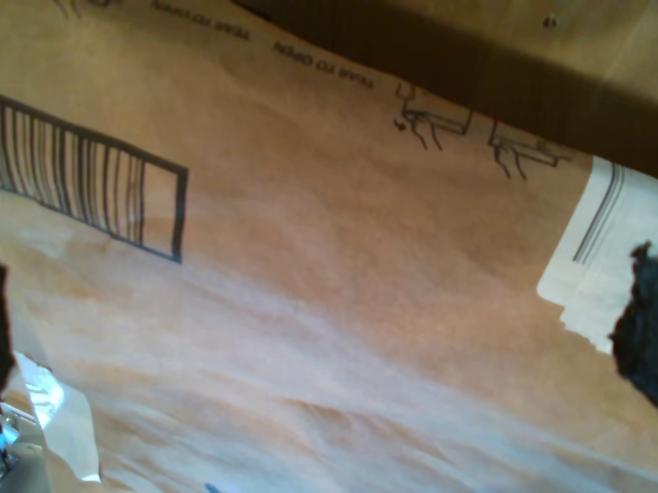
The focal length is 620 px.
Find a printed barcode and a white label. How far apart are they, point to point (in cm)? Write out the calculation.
Printed barcode: at (99, 185), depth ≈ 18.4 cm
White label: at (597, 266), depth ≈ 15.5 cm
Difference across the image ≈ 13.5 cm
Depth difference = 18.4 − 15.5 = 2.9 cm
Distance = √(difference across the image² + depth difference²) = √(13.5² + 2.9²) = 13.8 cm
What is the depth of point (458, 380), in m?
0.190
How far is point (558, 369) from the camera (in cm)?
17.3
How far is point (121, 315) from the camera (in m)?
0.252
